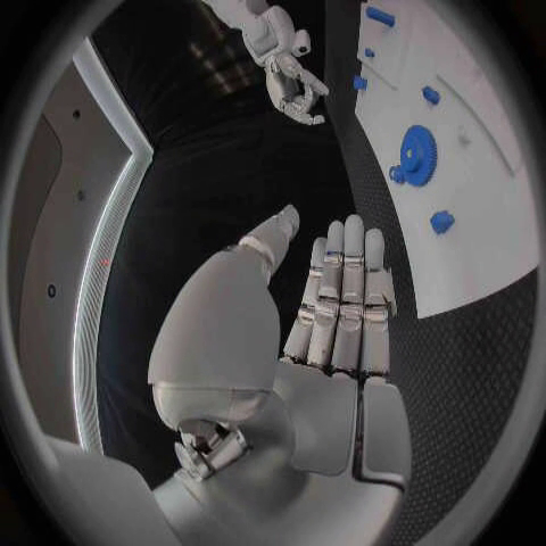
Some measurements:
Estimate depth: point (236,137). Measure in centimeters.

102.7 cm.

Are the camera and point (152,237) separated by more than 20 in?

Yes.

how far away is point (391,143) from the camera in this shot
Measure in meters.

0.165 m.

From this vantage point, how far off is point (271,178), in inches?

32.6 in.

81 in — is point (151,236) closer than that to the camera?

Yes.

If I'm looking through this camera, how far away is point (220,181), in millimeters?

927 mm.

